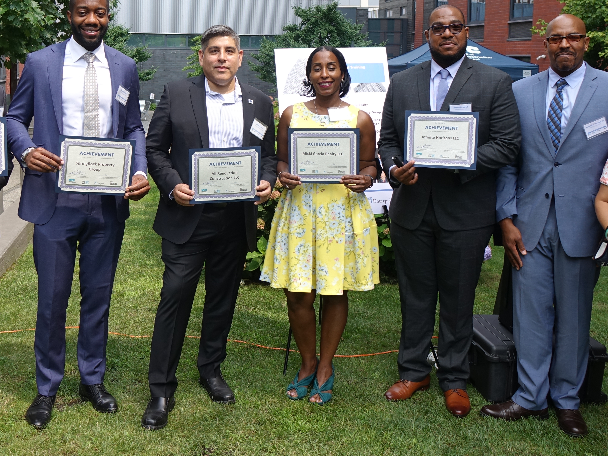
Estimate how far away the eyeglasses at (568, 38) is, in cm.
306.0
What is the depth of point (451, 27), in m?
3.118
